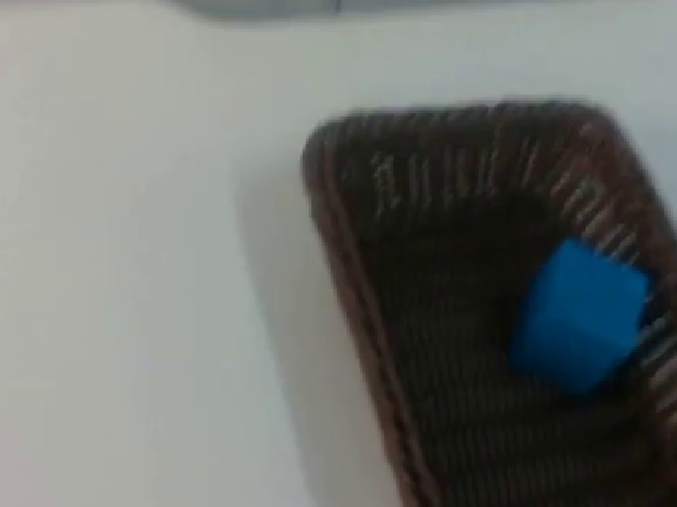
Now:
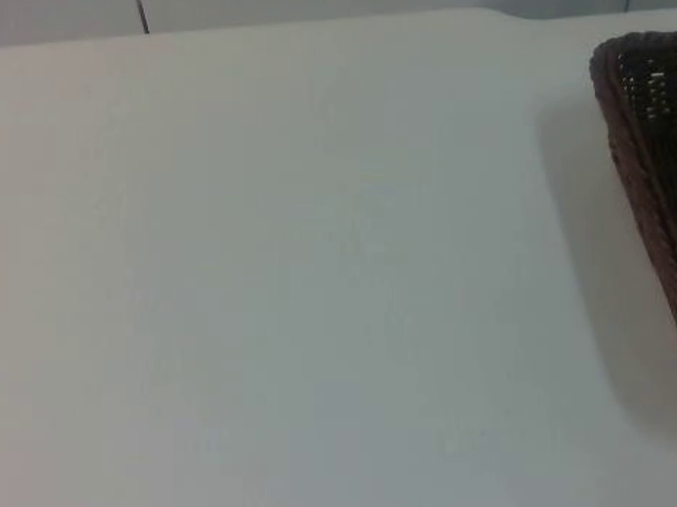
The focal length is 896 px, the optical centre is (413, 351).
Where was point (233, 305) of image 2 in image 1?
out of view
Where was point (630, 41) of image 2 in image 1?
[351, 129]
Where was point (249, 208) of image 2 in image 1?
out of view
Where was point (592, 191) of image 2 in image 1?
[311, 312]
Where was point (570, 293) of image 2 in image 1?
[291, 481]
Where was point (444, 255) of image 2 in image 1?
[122, 435]
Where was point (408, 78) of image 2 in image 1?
[55, 126]
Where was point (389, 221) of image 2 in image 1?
[39, 383]
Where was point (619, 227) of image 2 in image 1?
[345, 369]
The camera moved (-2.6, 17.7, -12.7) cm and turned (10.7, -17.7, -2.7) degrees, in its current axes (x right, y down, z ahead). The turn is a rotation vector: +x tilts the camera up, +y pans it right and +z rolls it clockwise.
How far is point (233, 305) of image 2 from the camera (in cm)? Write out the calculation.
Match in image 1: out of view, so can't triangulate
Depth by eye: about 52.9 cm
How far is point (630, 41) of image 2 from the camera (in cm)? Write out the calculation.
Match in image 1: (351, 129)
Lens distortion: small
Without the rotation = (351, 129) rotated by (-10.7, 17.7, 2.7) degrees = (637, 302)
Disparity in y = 302 - 41 = 261 px
Pixels from centre = 302 - 351 = -49 px
Depth = (focal length * move down - pixels from centre * move ahead) / disparity = (896 * 17.7 - (-49) * (-12.7)) / 261 = (15859.2 - 622.3) / 261 = 15236.9 / 261 = 58.4 cm
